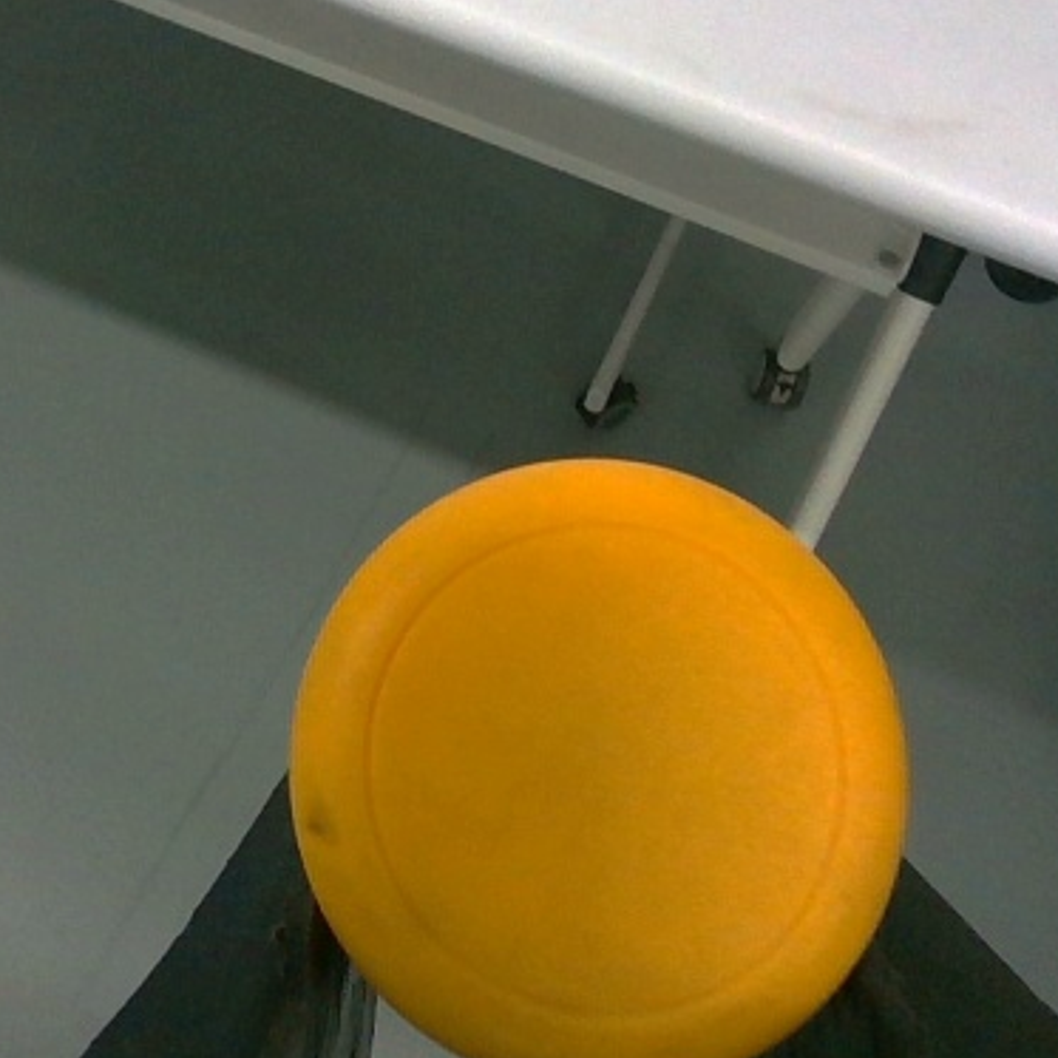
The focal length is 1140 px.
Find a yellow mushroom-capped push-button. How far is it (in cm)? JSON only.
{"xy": [599, 770], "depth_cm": 6.8}
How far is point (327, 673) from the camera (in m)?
0.071
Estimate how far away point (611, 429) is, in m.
1.229
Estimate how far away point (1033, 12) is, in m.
0.473
